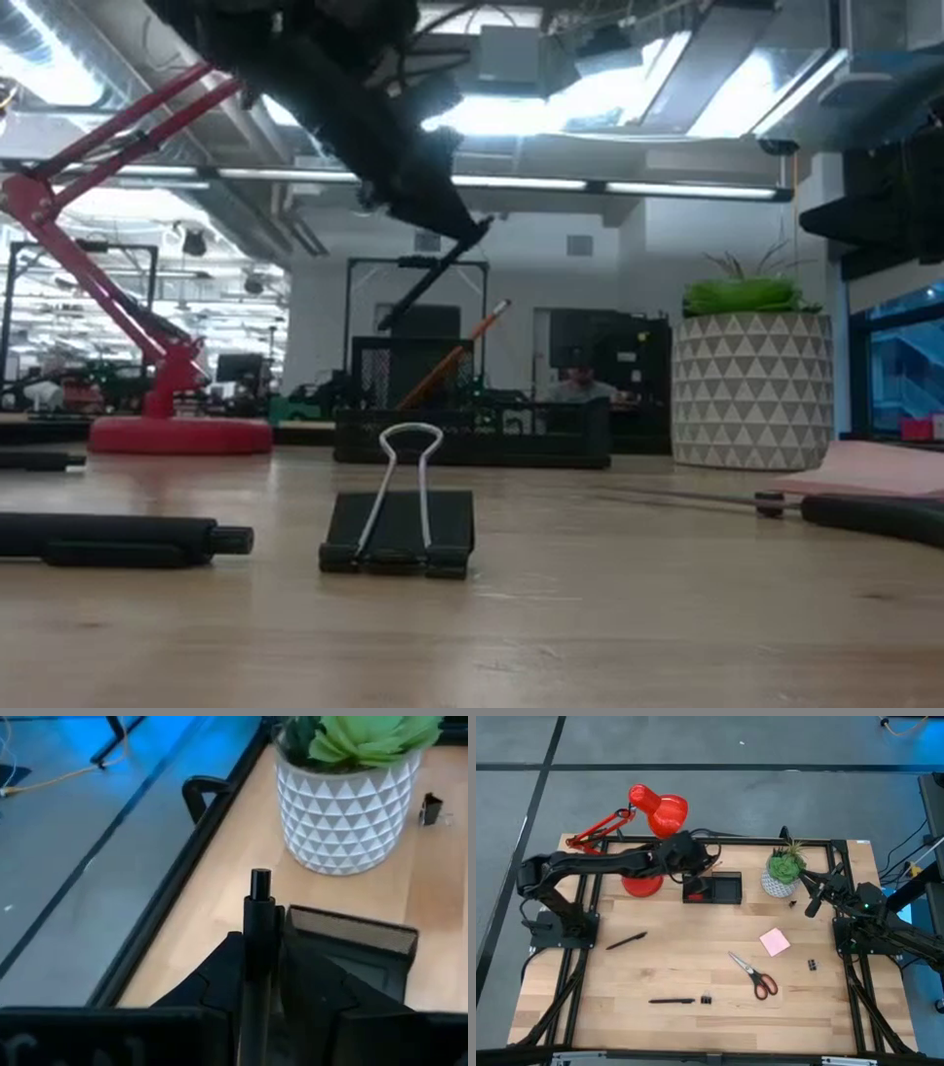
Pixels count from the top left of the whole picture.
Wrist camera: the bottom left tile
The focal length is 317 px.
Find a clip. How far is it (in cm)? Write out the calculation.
Pixel: (431, 810)
Edges: (425, 825), (435, 796)
Size in pixels = sqrt((435 - 425)**2 + (825 - 796)**2) = 31 px
True size ~ 3.2 cm
Depth = focal length * true size / size in pixels = 317 * 3.2 / 31 = 32.7 cm
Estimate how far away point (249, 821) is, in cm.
42.3
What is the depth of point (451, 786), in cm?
37.7
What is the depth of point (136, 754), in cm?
229.2
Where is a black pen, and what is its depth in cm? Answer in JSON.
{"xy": [259, 914], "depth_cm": 10.1}
